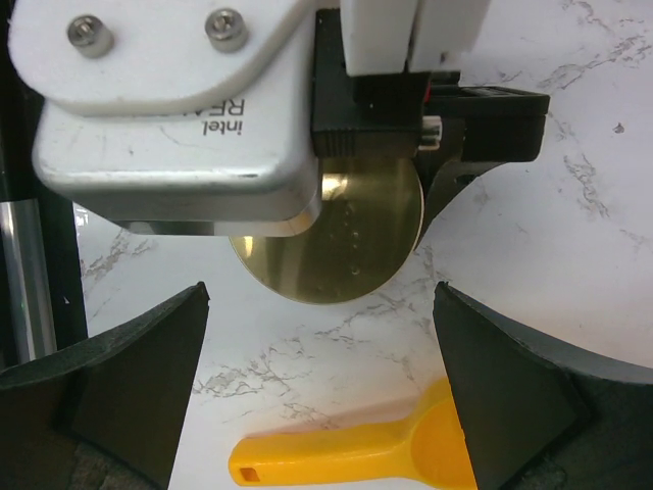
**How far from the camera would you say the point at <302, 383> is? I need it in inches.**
I'd say 9.8 in.

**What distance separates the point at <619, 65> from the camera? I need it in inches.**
Roughly 8.0 in from the viewpoint.

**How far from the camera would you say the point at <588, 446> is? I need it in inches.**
Depth: 2.5 in.

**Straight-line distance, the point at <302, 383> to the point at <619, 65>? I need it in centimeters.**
It's about 24.7 cm.

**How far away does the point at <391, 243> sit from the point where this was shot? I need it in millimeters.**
The point at <391, 243> sits about 167 mm away.

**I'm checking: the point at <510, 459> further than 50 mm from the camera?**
yes

